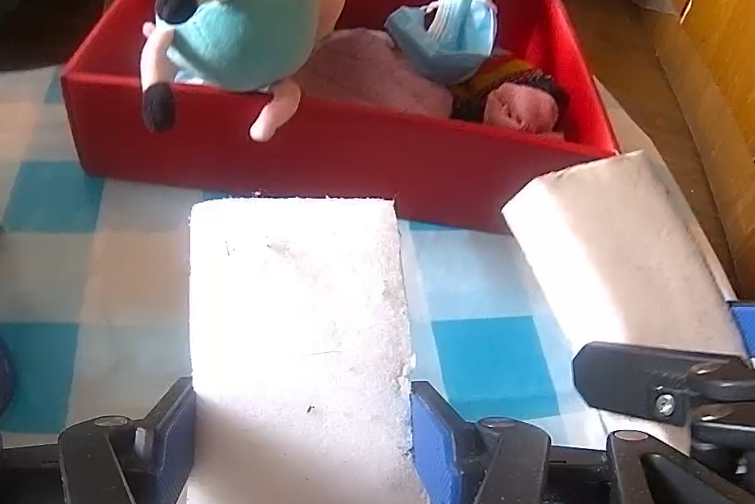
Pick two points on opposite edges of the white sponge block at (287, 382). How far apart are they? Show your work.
True span ≈ 5.2 cm
Opposite edges: (193, 382), (409, 382)
Apparent span = 409 − 193 = 216 px
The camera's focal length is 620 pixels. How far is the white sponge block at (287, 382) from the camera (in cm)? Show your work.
Depth = focal length × true span ÷ apparent span = 620 × 5.2 ÷ 216 = 14.9 cm
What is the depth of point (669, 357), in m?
0.128
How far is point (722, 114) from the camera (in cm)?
76.2
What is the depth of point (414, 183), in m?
0.309
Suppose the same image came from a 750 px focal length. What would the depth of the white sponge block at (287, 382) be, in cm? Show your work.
Depth = focal length × true span ÷ apparent span = 750 × 5.2 ÷ 216 = 18.1 cm
